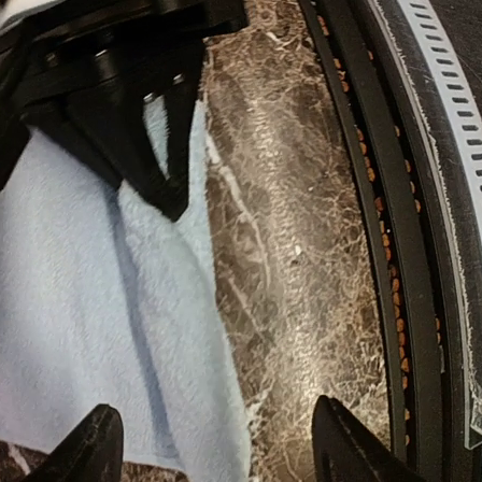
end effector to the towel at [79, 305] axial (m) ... 0.067
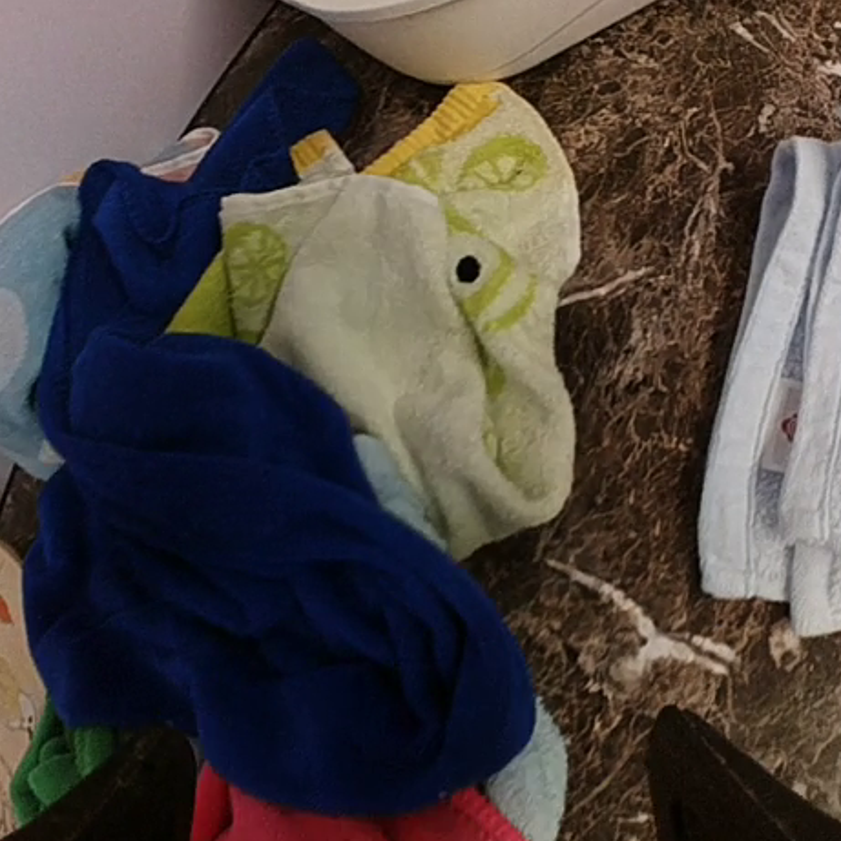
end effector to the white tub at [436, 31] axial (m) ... 0.180
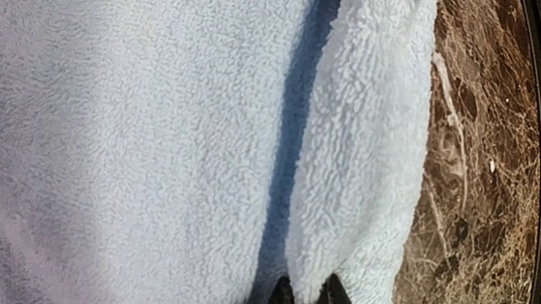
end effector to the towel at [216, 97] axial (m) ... 0.020
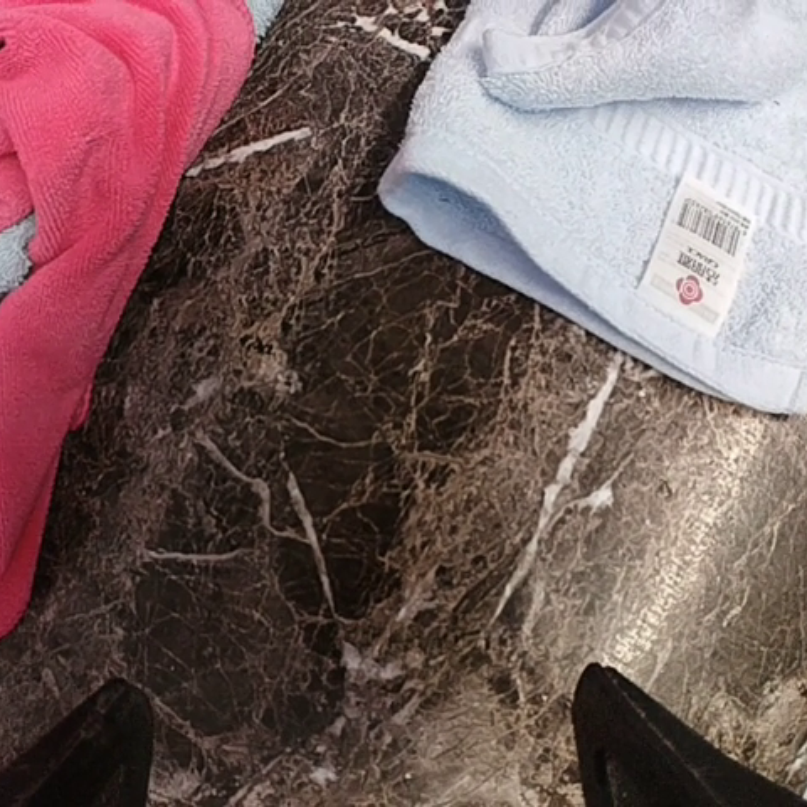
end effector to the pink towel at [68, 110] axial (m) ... 0.076
